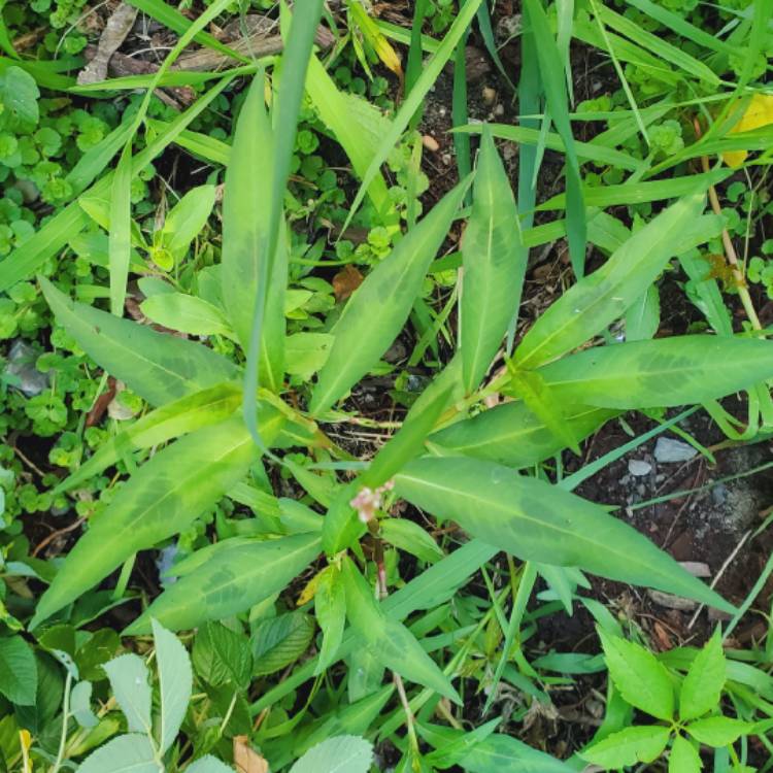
(1) The green lance-shaped leaf near (543, 523) — how wide is it in reality? Round it.
Solution: 2 cm
(2) I'd like to know which is nearer the camera: the green lance-shaped leaf near (543, 523) or the small pebble near (671, 601).
Solution: the green lance-shaped leaf
(3) Guess the length of the small pebble near (671, 601). Round it.
Solution: 2 cm
(4) Straight-line distance, the small pebble near (671, 601) to the green lance-shaped leaf near (543, 523)? Round it.
Solution: 17 cm
(5) Work out how long the green lance-shaped leaf near (543, 523) is. Round it.
Solution: 8 cm
